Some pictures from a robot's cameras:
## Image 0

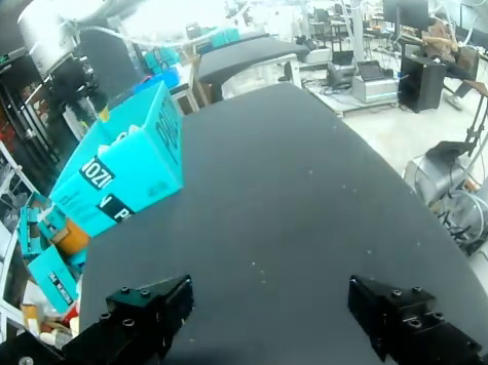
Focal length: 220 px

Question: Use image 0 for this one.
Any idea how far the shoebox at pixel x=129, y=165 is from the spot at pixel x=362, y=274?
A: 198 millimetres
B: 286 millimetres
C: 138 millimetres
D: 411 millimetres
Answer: D

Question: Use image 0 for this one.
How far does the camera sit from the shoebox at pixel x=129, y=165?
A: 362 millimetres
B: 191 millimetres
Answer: A

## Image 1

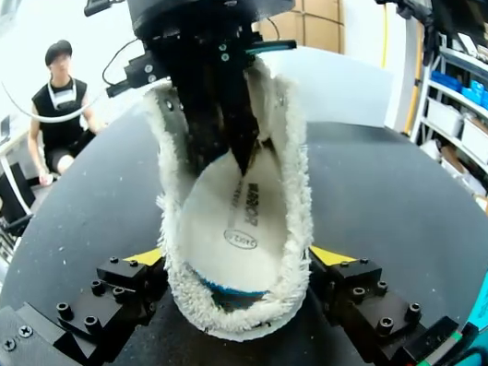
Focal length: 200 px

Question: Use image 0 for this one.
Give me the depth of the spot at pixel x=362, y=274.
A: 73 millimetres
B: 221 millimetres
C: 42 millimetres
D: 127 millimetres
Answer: B

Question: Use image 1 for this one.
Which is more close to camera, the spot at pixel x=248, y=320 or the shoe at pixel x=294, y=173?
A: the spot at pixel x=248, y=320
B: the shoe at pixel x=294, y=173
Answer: A

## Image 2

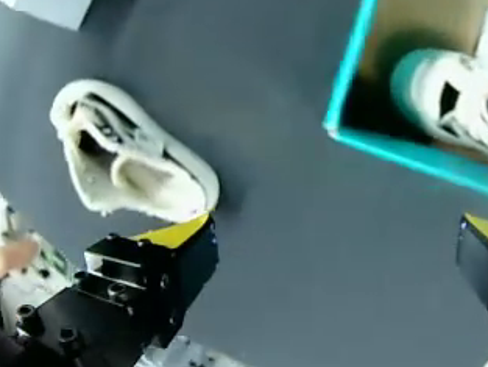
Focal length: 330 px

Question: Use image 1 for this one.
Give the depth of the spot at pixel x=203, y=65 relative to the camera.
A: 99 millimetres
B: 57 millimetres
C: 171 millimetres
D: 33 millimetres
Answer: A

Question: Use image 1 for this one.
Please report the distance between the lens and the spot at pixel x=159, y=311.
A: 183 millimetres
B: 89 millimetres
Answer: B

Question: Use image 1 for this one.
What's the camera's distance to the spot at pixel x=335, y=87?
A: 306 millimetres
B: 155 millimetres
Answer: A

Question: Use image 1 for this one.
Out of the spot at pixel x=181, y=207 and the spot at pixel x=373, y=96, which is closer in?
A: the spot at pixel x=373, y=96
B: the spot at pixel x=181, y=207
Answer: B

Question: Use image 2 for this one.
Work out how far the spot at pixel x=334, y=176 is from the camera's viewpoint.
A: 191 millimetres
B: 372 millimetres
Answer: B

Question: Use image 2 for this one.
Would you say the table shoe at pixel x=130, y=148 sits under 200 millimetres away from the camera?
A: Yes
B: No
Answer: B

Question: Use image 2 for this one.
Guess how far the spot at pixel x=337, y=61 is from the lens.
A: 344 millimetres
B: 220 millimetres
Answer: A

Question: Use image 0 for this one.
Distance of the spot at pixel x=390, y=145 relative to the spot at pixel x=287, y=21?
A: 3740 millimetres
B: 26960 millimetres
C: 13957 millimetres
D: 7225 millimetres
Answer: A

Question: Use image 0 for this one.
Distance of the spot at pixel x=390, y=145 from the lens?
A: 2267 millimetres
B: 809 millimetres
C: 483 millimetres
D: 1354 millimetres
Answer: D

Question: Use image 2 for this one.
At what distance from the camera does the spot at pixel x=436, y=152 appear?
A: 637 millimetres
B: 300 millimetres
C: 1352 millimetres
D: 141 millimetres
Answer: B

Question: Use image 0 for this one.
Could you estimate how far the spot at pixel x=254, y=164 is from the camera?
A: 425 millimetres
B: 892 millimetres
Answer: A

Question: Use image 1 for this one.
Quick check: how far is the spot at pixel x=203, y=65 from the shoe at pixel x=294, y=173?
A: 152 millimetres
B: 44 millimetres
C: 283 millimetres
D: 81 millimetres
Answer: D

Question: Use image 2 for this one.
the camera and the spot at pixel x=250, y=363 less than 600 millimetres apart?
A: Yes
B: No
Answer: A

